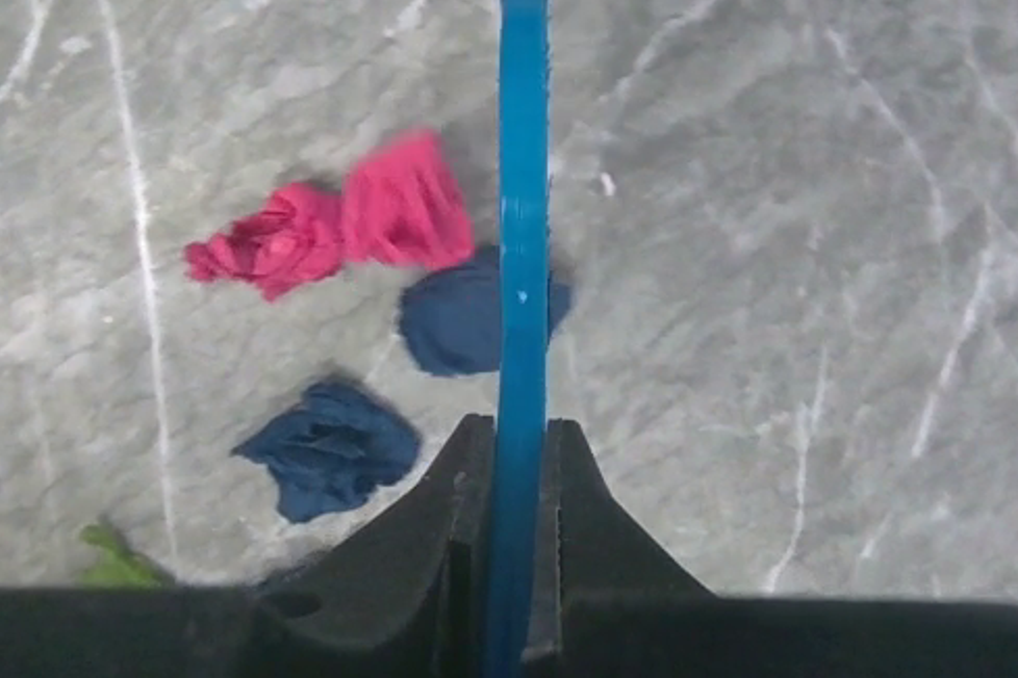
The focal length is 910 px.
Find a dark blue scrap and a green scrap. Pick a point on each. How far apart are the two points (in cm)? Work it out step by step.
Dark blue scrap: pixel (336, 448), depth ~ 31.0 cm
Green scrap: pixel (121, 568), depth ~ 31.6 cm
Gap across the image ~ 8.9 cm
Depth gap = 31.6 - 31.0 = 0.6 cm
Straight-line distance = sqrt(gap across the image**2 + depth gap**2) = sqrt(8.9**2 + 0.6**2) = 8.9 cm
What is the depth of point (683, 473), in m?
0.333
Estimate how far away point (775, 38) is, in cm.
30.3
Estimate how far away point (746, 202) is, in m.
0.314
